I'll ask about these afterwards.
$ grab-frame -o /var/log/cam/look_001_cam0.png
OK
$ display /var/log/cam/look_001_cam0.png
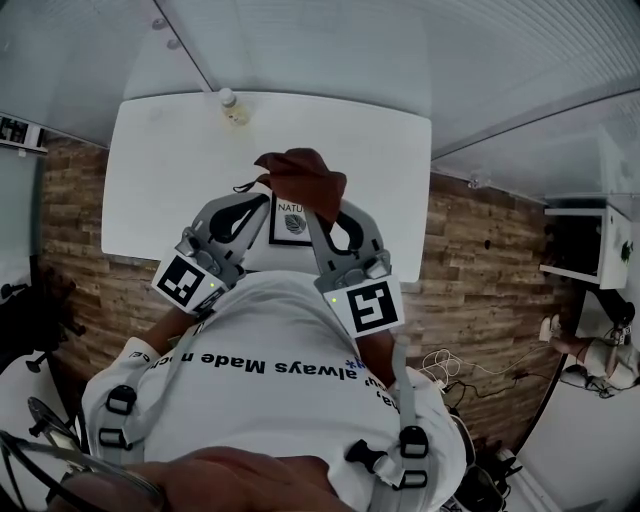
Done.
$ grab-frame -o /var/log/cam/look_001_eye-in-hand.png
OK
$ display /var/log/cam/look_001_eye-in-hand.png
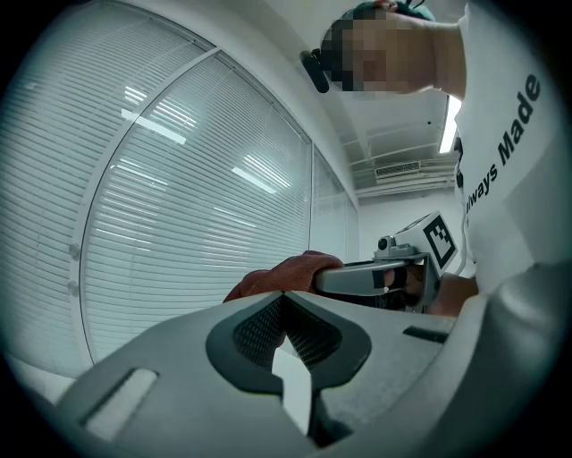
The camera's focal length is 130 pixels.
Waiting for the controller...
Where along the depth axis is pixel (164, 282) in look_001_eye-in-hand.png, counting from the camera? 0.28 meters
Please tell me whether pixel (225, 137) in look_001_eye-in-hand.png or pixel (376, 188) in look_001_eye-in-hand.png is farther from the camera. Pixel (376, 188) in look_001_eye-in-hand.png
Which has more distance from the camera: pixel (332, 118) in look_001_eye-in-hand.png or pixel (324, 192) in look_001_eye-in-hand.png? Pixel (332, 118) in look_001_eye-in-hand.png
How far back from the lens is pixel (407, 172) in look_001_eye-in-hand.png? 1.58 meters
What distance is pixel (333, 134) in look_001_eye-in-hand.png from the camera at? 1.58 meters
